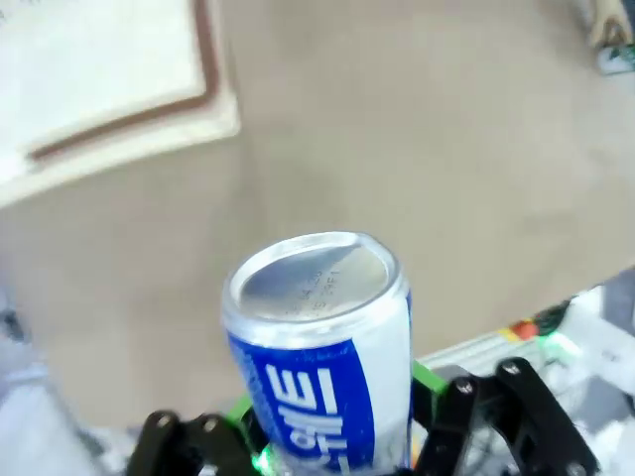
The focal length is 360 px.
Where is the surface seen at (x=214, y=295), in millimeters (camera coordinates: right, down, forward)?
(-141, 48, 441)

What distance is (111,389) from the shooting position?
1.453ft

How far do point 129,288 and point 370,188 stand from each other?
33.8cm

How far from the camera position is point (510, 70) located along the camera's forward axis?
1.481 feet

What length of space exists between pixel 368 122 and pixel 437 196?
138 mm

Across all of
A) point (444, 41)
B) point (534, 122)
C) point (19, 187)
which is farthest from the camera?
point (534, 122)

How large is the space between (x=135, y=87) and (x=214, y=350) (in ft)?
1.148

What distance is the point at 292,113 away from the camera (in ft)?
1.335

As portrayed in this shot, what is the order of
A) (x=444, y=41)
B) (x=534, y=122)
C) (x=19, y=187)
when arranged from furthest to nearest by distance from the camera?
(x=534, y=122)
(x=444, y=41)
(x=19, y=187)

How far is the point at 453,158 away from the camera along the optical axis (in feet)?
1.518

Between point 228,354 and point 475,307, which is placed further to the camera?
point 475,307

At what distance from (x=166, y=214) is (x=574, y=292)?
70.5cm

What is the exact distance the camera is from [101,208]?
0.386 m

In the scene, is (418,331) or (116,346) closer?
(116,346)

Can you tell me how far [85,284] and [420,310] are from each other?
1.539 ft

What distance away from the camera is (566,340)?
2.282ft

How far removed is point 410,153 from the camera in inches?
17.66

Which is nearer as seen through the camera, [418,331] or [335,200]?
[335,200]

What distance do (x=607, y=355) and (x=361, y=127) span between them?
72.6cm

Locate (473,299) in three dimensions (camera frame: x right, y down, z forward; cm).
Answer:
(23.0, 6.6, 52.0)

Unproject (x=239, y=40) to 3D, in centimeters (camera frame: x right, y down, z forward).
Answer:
(-10.3, -26.0, 36.6)

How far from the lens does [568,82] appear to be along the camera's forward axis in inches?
18.78

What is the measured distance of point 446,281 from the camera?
0.503 metres
